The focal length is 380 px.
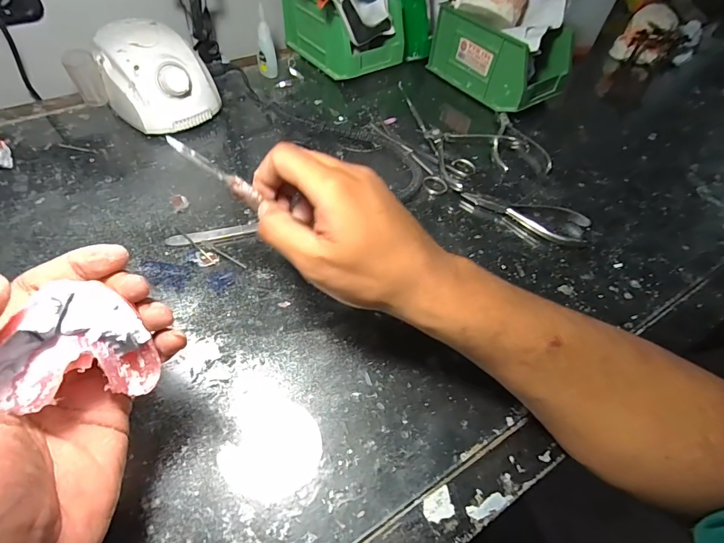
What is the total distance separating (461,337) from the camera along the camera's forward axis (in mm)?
229

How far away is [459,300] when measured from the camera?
0.228 meters

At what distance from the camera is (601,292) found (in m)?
0.353

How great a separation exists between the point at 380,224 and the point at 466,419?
15.7cm

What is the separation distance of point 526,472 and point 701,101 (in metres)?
0.642

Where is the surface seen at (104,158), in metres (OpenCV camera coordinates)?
(-0.285, -0.126, 0.414)

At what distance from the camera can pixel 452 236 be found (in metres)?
0.385

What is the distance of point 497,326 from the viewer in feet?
0.736

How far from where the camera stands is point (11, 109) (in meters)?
0.457

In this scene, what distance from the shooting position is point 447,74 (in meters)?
0.572

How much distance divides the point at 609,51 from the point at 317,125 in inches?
22.38

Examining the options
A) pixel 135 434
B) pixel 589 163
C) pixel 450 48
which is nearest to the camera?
pixel 135 434

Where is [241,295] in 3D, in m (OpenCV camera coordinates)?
(-0.103, 0.020, 0.321)

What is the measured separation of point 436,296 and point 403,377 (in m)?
0.092

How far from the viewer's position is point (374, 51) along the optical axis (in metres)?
0.530

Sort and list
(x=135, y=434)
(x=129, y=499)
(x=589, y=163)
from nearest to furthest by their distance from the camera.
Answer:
(x=129, y=499)
(x=135, y=434)
(x=589, y=163)

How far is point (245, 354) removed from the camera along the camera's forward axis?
0.288 metres

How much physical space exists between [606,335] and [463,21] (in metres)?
0.464

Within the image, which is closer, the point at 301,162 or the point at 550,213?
the point at 301,162

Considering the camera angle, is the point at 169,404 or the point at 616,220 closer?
the point at 169,404

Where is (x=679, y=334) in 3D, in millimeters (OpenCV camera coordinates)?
(263, 52, 332)

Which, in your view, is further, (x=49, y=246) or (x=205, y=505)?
(x=49, y=246)

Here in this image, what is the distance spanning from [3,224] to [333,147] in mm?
339
